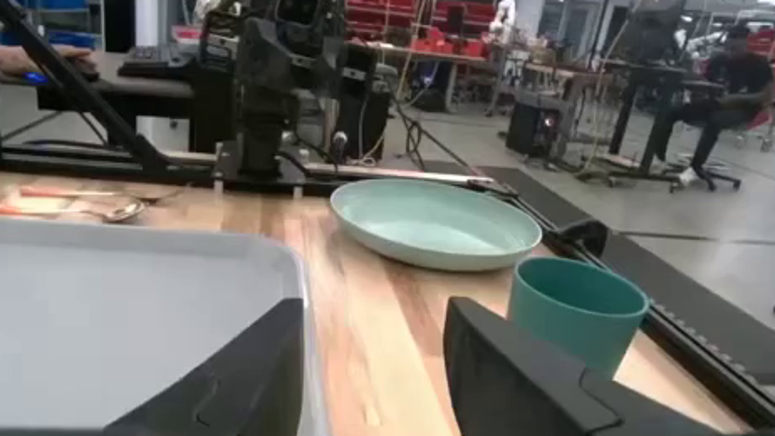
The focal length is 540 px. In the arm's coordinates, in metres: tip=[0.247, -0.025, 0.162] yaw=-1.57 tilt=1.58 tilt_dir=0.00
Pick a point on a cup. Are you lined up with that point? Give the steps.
Cup: at (579, 292)
Where the gripper would land, going straight down: below the image
Error right in the image ≈ 0.174 m
Error up in the image ≈ 0.239 m
Image right, in the arm's axes = (cos(yaw), sin(yaw)) = (cos(-1.57), sin(-1.57)) = (0.001, -1.000)
Image up, in the arm's axes = (-sin(yaw), cos(yaw)) = (1.000, 0.001)
Move = error right × image right + error up × image up = 0.174 × (0.001, -1.000) + 0.239 × (1.000, 0.001) = (0.239, -0.174) m
Goal = tip + move = (0.247, -0.025) + (0.239, -0.174) = (0.486, -0.199) m
Distance to move = √(0.239² + (-0.174)²) = 0.296 m
Lined up (within 0.02 m)? 0.296 ≥ 0.02, so no
